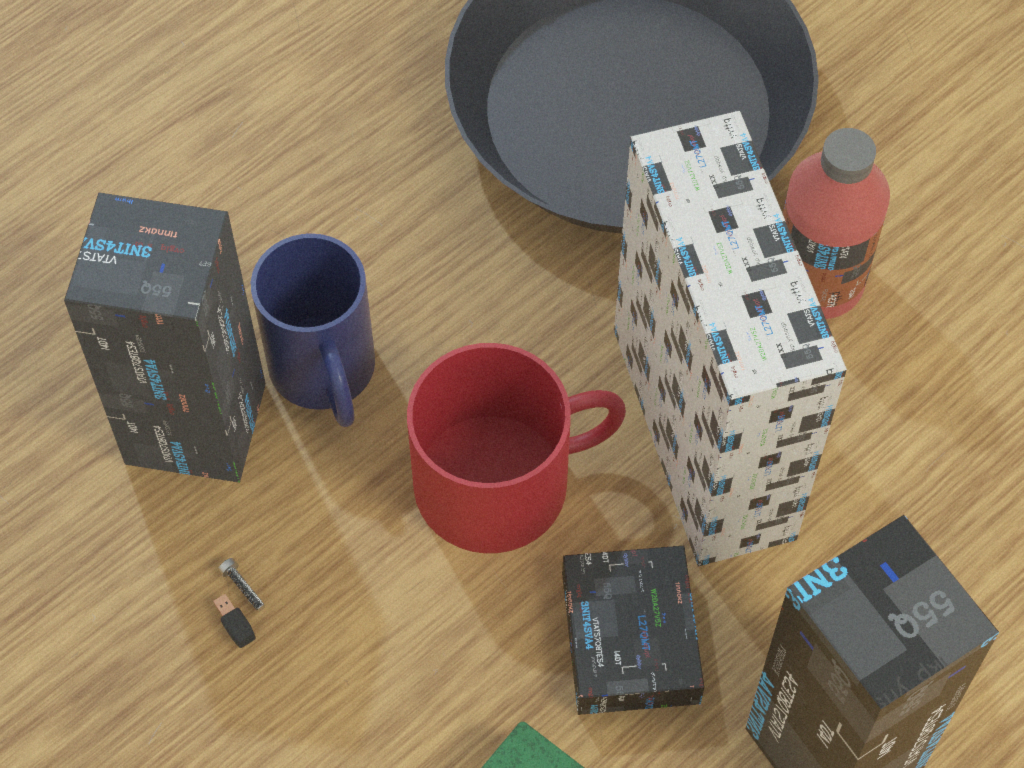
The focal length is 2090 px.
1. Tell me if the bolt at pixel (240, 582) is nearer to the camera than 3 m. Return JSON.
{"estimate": true}
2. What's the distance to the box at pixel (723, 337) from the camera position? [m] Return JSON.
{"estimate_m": 1.06}
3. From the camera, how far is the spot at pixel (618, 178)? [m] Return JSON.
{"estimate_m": 1.35}
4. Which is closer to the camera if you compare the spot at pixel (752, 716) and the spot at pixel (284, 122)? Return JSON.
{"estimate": "spot at pixel (752, 716)"}
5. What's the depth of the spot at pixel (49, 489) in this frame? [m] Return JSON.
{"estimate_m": 1.25}
